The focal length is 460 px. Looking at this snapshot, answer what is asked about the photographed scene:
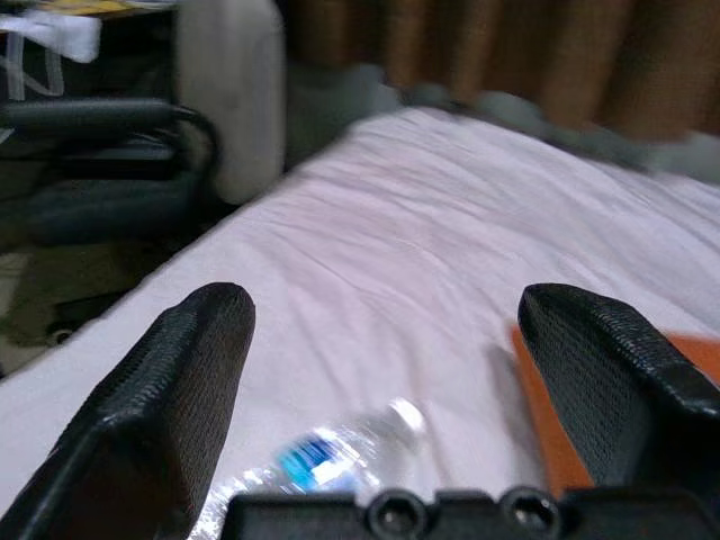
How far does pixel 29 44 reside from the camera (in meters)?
0.719

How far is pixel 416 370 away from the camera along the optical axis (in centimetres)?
43.1

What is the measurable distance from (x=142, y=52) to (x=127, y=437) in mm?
1013

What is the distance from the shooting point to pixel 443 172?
761mm

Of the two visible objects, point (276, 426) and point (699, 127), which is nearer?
point (276, 426)

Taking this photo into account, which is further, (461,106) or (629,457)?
(461,106)

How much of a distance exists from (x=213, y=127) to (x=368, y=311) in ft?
1.261

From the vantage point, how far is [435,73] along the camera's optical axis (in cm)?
90.2

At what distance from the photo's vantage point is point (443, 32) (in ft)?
2.791

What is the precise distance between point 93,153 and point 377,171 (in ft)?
1.770

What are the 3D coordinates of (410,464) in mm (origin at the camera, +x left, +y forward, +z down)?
(-39, 359, 155)

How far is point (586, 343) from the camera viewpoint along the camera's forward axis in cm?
7.6

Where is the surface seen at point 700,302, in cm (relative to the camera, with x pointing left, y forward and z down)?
(-41.2, 55.7, 4.4)

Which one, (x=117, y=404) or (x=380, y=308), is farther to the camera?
(x=380, y=308)

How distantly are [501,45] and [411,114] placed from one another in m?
0.200

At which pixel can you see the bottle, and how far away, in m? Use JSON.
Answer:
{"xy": [326, 461], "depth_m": 0.355}

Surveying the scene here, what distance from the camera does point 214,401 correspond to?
0.254 feet

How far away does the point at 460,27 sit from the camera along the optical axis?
81.3cm
